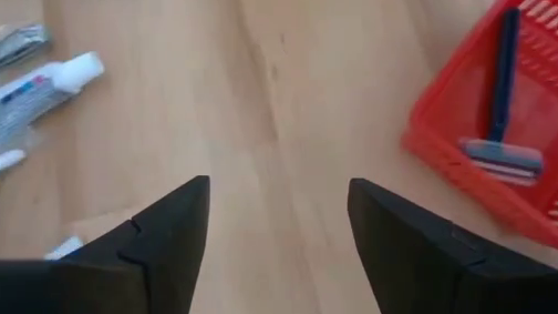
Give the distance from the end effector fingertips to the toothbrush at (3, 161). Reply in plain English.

Straight-line range from the fingertips to the toothbrush at (3, 161): 19.6 cm.

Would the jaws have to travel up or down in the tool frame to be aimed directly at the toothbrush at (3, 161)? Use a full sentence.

For pointing at the toothbrush at (3, 161), the required vertical shift in the tool frame is down.

